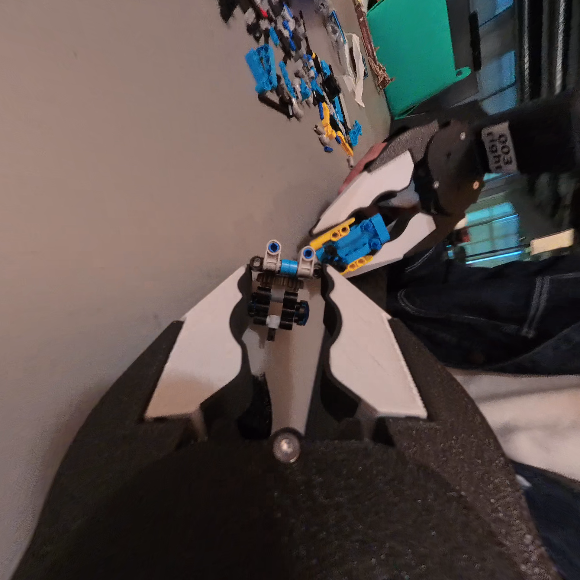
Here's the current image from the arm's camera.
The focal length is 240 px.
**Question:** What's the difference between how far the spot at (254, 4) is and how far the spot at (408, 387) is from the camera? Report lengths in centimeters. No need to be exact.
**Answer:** 16 cm

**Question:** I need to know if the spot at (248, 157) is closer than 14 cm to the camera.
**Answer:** no

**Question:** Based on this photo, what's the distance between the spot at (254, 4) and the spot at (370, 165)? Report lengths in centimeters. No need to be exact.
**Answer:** 20 cm

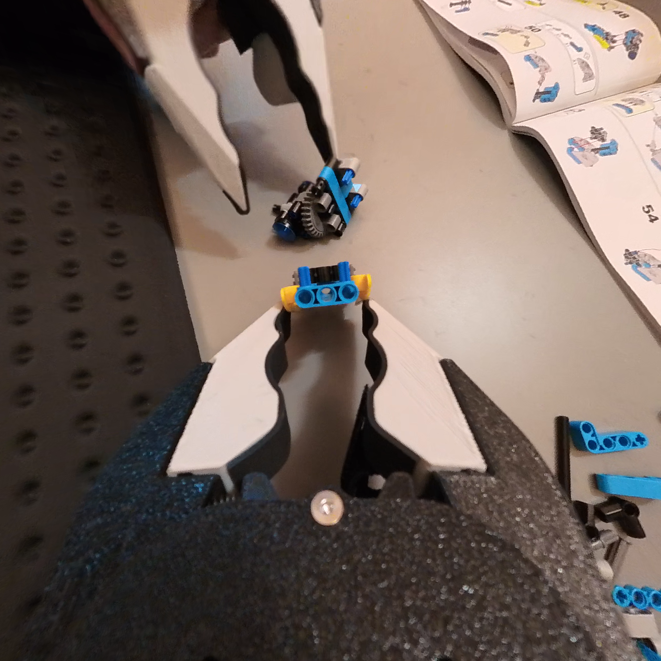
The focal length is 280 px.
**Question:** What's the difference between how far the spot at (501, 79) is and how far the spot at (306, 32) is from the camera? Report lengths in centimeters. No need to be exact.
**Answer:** 7 cm

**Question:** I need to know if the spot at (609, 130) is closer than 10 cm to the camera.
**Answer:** no

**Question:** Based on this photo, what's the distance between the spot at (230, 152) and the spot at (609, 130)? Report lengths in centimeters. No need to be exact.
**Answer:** 25 cm

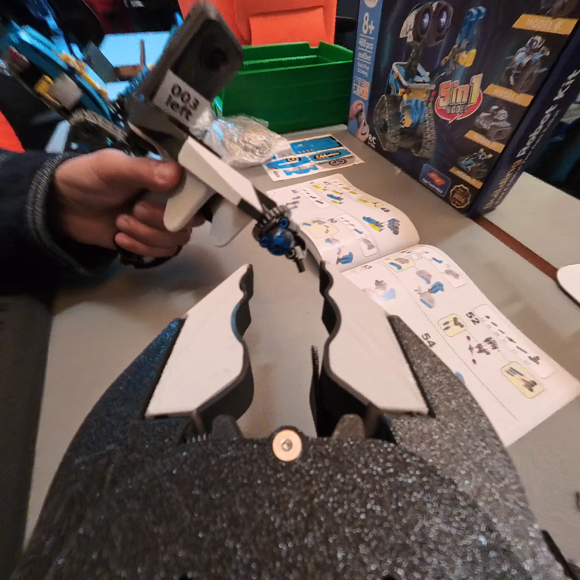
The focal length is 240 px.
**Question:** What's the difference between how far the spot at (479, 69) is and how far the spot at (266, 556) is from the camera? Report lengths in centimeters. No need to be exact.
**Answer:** 21 cm

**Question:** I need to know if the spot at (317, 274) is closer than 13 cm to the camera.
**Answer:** no

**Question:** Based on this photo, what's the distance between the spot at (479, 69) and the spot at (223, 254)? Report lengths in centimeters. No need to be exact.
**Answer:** 33 cm

